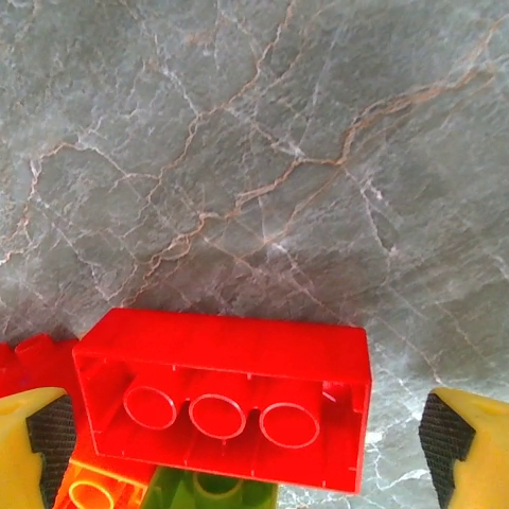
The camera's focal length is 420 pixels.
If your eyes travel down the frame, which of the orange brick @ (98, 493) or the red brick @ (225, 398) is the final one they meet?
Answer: the orange brick
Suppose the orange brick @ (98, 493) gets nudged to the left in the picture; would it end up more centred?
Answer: no
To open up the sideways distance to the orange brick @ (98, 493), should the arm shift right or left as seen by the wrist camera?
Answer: right
